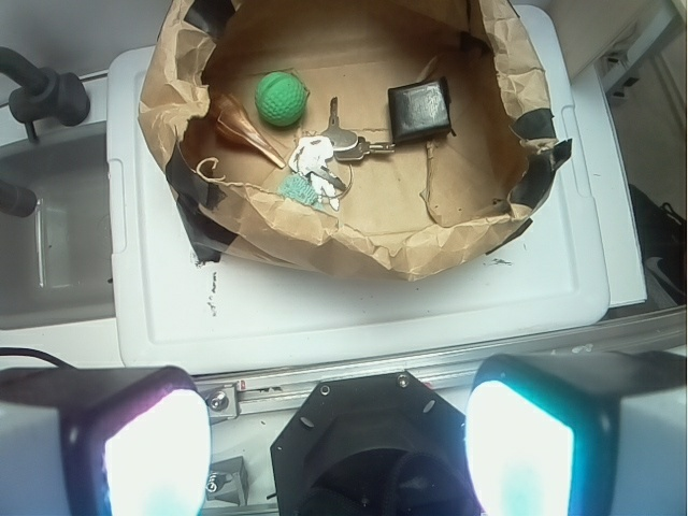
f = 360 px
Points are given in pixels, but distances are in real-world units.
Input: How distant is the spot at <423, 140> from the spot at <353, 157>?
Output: 2.5 inches
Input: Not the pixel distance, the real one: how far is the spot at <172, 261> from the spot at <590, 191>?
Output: 14.6 inches
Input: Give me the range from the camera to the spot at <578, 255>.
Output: 11.7 inches
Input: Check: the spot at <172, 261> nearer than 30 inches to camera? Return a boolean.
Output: true
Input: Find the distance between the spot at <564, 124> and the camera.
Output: 11.8 inches
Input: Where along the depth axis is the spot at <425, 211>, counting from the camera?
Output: 11.8 inches
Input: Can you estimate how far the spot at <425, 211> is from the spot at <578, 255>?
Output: 5.5 inches
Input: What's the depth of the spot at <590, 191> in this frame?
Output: 11.9 inches
